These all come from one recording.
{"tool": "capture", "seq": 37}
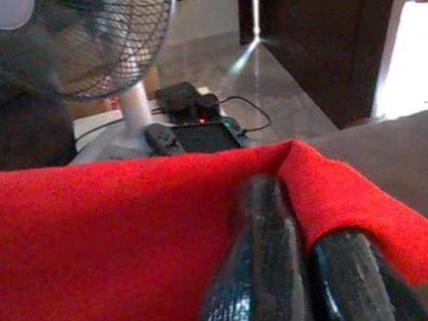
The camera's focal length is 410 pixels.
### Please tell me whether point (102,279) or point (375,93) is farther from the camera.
Point (375,93)

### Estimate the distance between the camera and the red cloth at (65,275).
Approx. 4.1 inches

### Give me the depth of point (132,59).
Approx. 20.1 inches

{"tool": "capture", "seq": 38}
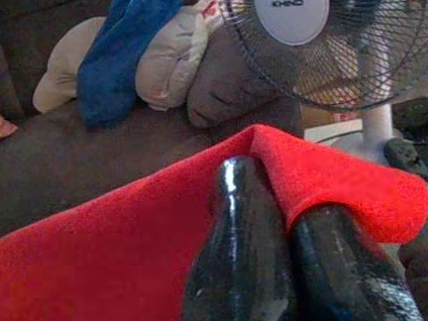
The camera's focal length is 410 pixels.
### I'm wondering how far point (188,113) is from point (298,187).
Approx. 34.1 inches

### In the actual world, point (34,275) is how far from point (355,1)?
Approx. 18.8 inches

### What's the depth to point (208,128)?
Approx. 36.3 inches

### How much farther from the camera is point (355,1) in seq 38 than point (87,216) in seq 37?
15.2 inches

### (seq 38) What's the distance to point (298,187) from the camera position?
Approx. 2.8 inches

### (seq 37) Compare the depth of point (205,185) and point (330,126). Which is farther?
Point (330,126)

